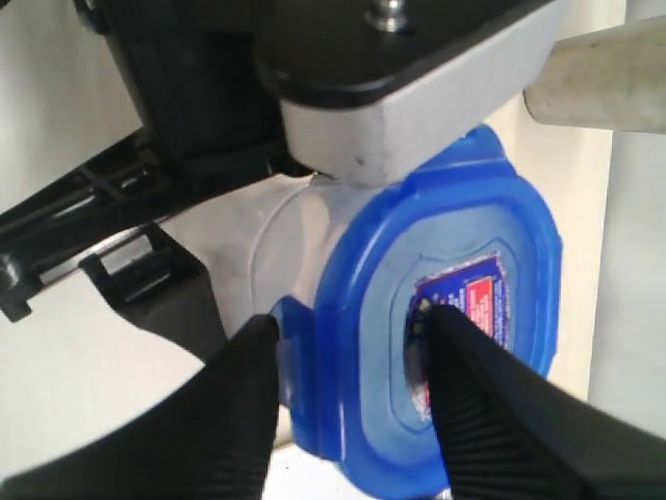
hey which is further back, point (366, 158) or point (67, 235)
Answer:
Point (67, 235), by depth.
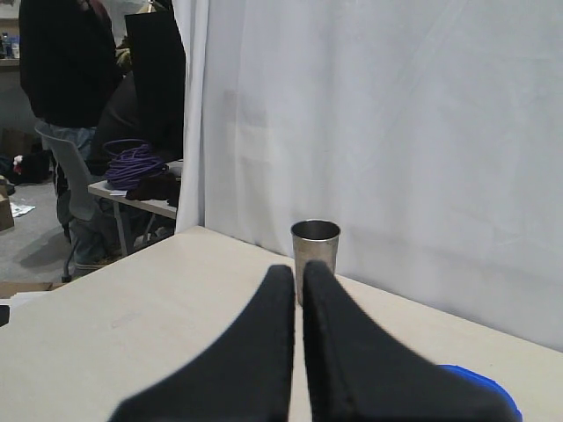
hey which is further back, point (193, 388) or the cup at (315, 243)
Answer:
The cup at (315, 243), by depth.
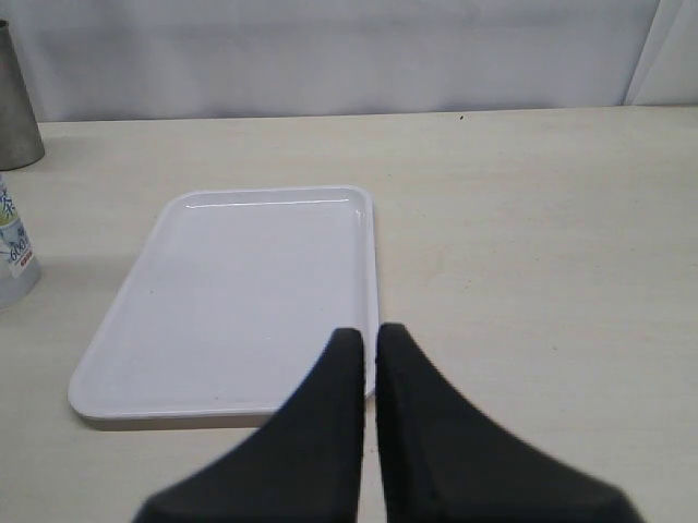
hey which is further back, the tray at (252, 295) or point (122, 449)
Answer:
The tray at (252, 295), by depth.
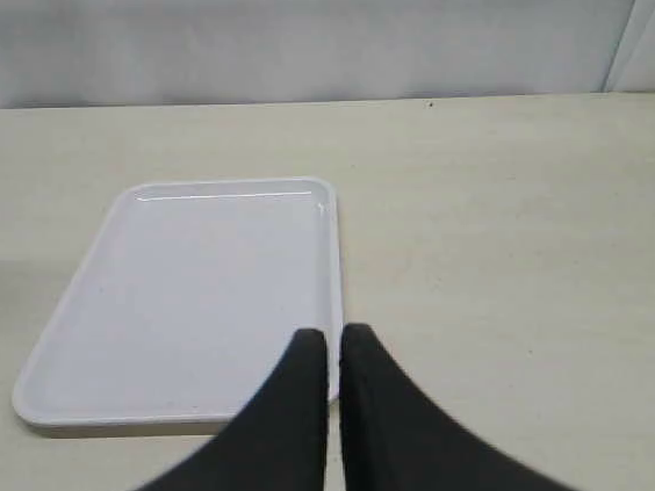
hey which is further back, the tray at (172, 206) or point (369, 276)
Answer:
The tray at (172, 206), by depth.
